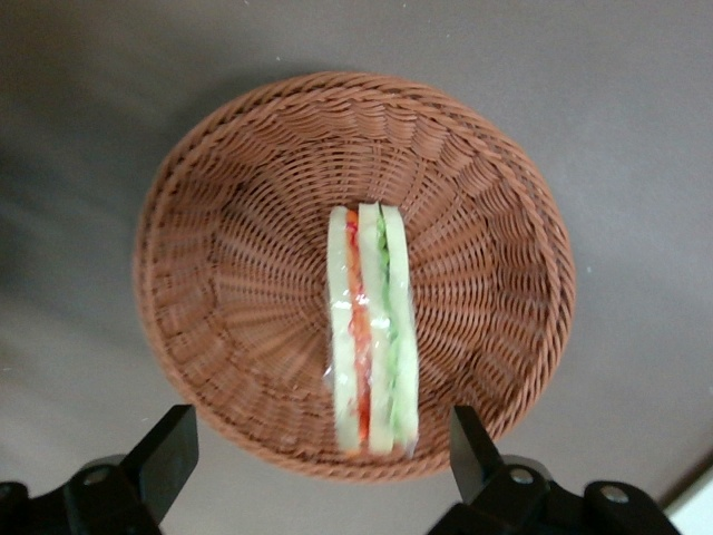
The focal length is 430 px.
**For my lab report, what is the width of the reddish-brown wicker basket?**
28.9 cm

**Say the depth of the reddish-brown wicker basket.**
33.3 cm

